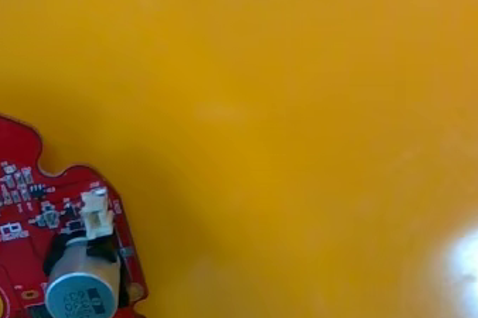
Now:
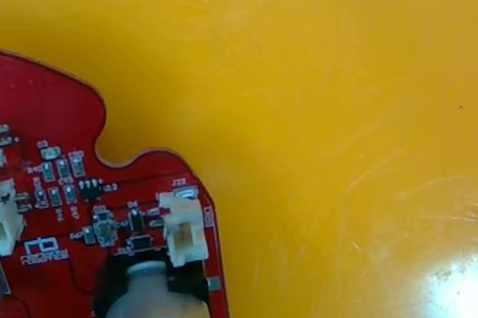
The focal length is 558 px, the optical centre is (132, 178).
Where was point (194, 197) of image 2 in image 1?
[104, 194]
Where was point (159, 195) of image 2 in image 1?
[82, 194]
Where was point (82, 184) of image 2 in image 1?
[32, 188]
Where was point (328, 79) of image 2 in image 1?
[201, 110]
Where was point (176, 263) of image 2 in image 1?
[89, 237]
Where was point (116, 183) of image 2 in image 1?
[54, 186]
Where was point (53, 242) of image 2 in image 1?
[17, 225]
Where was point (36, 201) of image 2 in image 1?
[4, 199]
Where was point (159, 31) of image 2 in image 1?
[83, 84]
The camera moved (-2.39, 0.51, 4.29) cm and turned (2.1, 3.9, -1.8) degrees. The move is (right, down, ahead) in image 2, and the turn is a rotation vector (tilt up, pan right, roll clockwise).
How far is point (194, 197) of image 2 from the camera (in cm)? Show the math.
Match in image 1: (104, 194)
Lens distortion: small
With the camera's turn undone = (104, 194) rotated by (-2.1, -3.9, 1.8) degrees = (65, 213)
Parallax in x = 65 - 194 = -129 px
Pixels from centre = 65 - 132 = -67 px
Depth = (focal length * move right - pixels from centre * move ahead) / parallax = (558 * (-2.39) - (-67) * 4.29) / (-129) = (-1333.62 - (-287.43)) / (-129) = -1046.19 / (-129) = 8.1 cm
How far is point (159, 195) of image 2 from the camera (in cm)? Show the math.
Match in image 1: (82, 194)
Lens distortion: small
With the camera's turn undone = (82, 194) rotated by (-2.1, -3.9, 1.8) degrees = (42, 213)
Parallax in x = 42 - 159 = -117 px
Pixels from centre = 42 - 132 = -90 px
Depth = (focal length * move right - pixels from centre * move ahead) / parallax = (558 * (-2.39) - (-90) * 4.29) / (-117) = (-1333.62 - (-386.1)) / (-117) = -947.52 / (-117) = 8.1 cm
